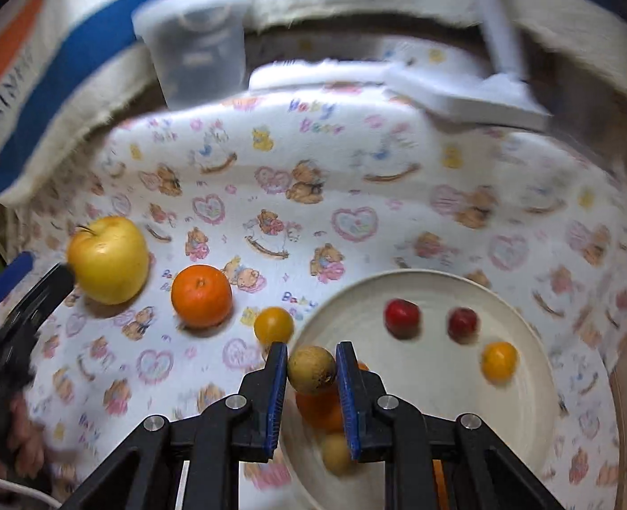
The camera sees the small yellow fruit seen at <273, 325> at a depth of 18.5 centimetres.
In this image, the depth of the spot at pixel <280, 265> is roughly 24.8 centimetres.
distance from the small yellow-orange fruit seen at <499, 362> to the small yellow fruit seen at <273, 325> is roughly 16.5 centimetres
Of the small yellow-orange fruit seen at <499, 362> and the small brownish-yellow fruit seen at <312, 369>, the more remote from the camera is the small yellow-orange fruit.
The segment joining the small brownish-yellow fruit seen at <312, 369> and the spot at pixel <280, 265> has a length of 15.1 centimetres.
